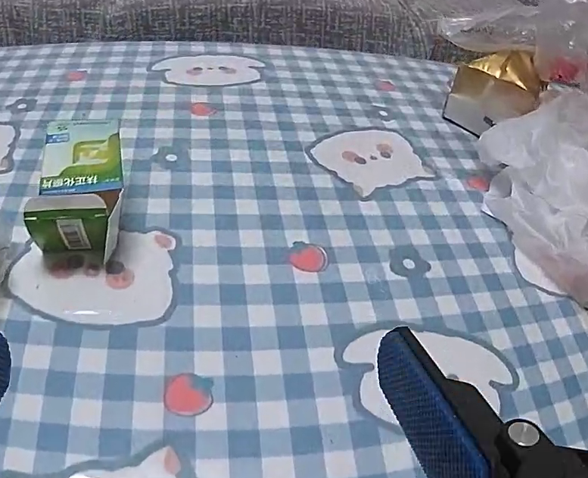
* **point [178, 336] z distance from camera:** 235 millimeters
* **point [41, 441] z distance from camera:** 178 millimeters
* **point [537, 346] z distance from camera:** 271 millimeters
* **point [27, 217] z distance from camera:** 214 millimeters
